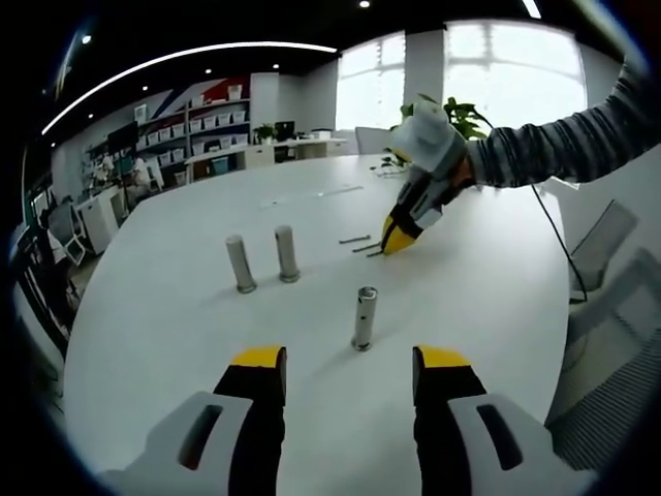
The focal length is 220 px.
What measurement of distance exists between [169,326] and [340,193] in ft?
1.561

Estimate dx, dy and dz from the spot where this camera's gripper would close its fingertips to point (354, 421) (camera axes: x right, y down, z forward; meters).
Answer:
(0.004, 0.060, 0.006)

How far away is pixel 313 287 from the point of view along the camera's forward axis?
245 mm

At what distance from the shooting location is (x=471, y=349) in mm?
168

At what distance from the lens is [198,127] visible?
3361mm

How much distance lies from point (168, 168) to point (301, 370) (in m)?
5.311

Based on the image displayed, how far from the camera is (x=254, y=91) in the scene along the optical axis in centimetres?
383.2

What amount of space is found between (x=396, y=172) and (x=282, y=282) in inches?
29.37

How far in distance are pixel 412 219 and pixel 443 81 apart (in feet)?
9.557

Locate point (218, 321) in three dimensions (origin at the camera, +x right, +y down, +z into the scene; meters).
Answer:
(-0.130, 0.071, 0.191)

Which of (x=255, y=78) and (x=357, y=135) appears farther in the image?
(x=255, y=78)

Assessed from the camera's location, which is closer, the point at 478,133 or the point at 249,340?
the point at 249,340

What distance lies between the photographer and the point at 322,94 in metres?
4.029

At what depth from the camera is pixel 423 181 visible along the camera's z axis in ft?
0.853

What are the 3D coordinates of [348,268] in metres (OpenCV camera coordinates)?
(0.006, 0.019, 0.279)

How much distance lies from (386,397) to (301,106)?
615.4 cm

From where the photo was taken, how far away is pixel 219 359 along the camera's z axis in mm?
155

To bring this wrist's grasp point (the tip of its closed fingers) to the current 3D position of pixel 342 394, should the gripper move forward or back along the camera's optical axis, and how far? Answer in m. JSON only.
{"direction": "forward", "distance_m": 0.025}

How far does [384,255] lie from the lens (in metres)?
0.304

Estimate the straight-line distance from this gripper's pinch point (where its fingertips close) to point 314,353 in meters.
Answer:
0.068

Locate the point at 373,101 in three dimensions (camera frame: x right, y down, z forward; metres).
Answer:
(0.497, -2.587, 3.077)

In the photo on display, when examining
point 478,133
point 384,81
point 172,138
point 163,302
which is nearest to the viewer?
point 163,302

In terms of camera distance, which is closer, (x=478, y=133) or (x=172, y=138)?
(x=478, y=133)

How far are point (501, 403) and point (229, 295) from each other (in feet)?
0.847

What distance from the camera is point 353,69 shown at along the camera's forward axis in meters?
3.106

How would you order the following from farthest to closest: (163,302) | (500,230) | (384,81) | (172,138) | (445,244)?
(172,138)
(384,81)
(500,230)
(445,244)
(163,302)

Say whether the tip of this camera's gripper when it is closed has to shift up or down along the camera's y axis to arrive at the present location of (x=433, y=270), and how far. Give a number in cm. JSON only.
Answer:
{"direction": "up", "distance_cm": 3.6}
